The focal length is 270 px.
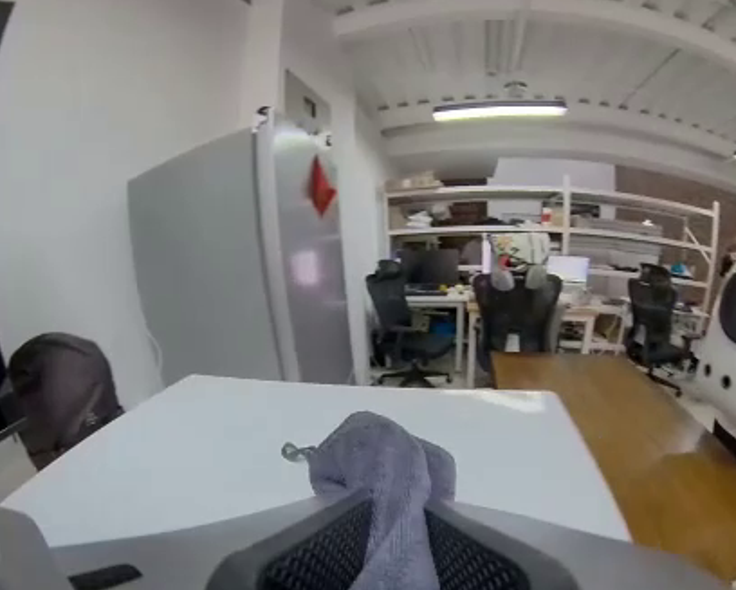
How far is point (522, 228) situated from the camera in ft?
8.849

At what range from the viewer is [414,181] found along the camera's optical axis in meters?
2.943

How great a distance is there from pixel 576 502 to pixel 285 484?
0.175 m

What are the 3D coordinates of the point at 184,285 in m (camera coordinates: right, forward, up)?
(-0.523, 0.724, 0.044)

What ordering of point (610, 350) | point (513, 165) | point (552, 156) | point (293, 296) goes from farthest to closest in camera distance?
point (513, 165), point (552, 156), point (610, 350), point (293, 296)

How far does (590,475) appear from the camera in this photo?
4.22 inches

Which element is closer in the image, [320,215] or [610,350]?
[320,215]

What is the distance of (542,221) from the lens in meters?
2.662

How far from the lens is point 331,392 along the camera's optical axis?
26.2 centimetres

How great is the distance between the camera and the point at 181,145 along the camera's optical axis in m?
0.958

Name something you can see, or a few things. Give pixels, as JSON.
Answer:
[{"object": "cloth", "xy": [383, 574]}]

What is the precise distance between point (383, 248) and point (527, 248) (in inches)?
77.30

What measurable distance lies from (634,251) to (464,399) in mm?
4559

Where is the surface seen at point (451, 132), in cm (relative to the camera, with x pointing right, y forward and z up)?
(94.0, 303.4, 197.8)

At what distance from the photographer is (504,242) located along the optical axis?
52.96 inches

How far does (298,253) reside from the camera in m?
0.730

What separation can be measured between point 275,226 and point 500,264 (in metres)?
1.159

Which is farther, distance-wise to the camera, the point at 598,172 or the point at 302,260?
the point at 598,172
